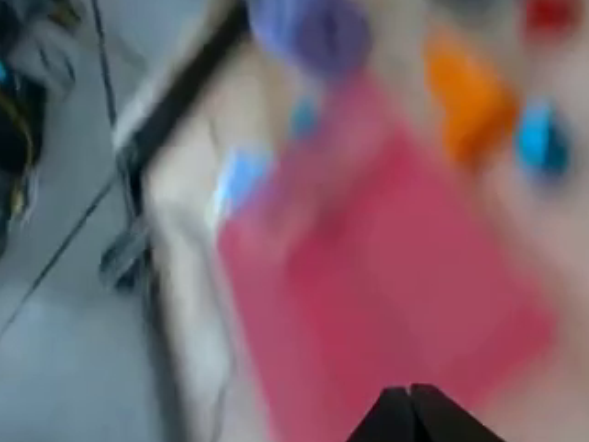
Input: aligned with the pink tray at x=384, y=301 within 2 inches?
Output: no
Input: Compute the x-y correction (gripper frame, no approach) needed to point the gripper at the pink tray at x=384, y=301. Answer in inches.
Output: right by 0.4, down by 3.6
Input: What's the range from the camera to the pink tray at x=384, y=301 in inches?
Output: 17.4
